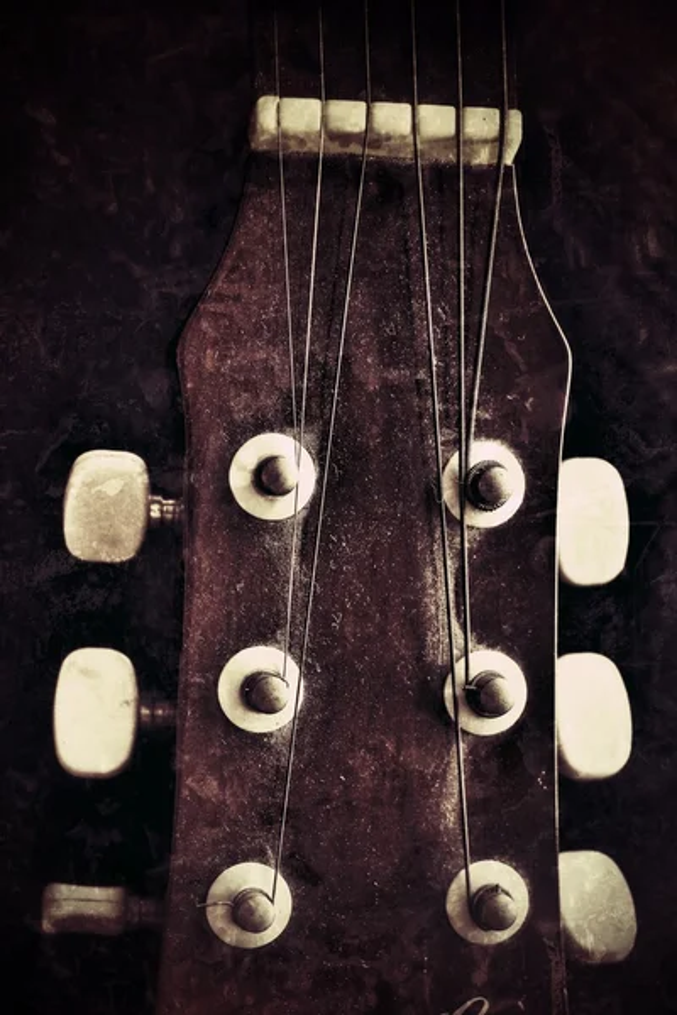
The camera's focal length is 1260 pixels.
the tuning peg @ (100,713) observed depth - 20 centimetres.
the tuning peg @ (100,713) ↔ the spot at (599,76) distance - 14 centimetres.
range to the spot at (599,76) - 22 centimetres.
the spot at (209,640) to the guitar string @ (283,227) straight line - 7 centimetres.
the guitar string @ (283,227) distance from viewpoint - 20 centimetres.
